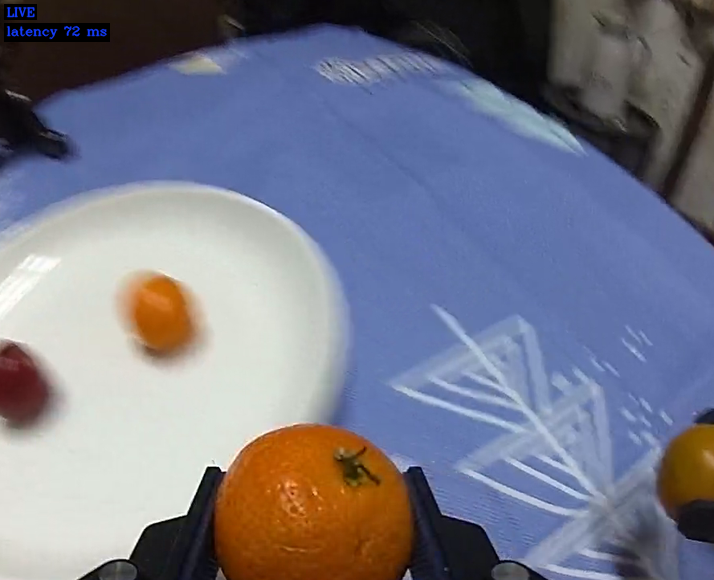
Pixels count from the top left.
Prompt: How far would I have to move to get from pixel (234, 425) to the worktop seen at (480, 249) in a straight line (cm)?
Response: about 18.4 cm

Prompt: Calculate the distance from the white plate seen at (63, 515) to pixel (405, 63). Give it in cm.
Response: about 54.6 cm

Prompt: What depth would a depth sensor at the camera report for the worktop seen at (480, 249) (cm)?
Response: about 30.4 cm

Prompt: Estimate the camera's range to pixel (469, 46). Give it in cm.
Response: about 127.0 cm

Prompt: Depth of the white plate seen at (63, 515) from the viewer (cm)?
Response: about 17.3 cm

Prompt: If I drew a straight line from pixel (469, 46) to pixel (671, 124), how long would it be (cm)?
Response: about 62.9 cm

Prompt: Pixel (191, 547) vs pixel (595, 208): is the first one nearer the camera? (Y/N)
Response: Y

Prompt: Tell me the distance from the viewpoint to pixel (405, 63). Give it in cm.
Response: about 53.4 cm

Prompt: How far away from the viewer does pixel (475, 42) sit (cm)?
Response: about 127.0 cm

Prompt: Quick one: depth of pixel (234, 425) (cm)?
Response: about 21.0 cm

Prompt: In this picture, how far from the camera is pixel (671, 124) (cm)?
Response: about 117.6 cm

